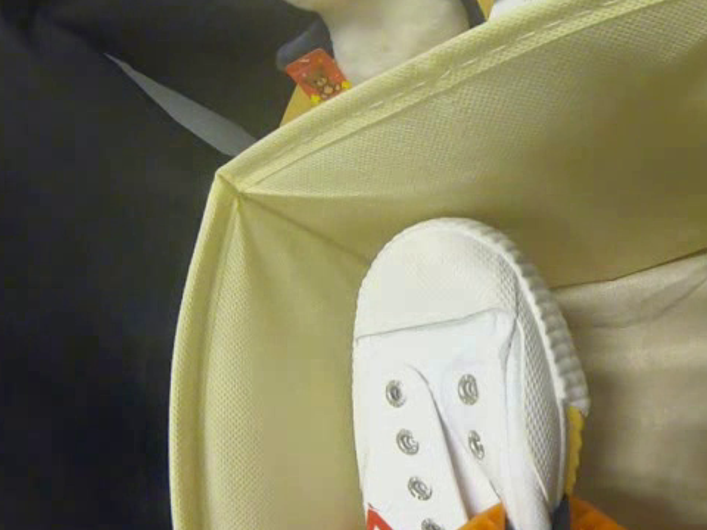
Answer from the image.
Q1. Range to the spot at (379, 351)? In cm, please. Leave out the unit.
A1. 15.6

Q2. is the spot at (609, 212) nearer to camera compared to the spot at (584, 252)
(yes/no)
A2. yes

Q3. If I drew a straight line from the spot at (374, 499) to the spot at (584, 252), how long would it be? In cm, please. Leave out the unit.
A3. 13.6

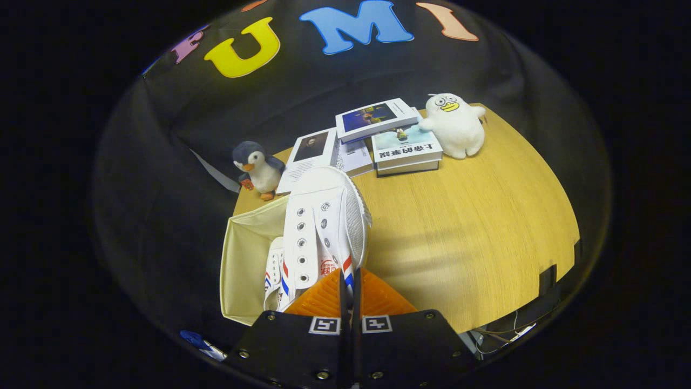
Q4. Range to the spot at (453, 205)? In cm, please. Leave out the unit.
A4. 35.2

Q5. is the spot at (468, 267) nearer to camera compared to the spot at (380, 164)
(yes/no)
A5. yes

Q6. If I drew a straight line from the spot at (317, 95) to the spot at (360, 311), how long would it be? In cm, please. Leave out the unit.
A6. 77.5

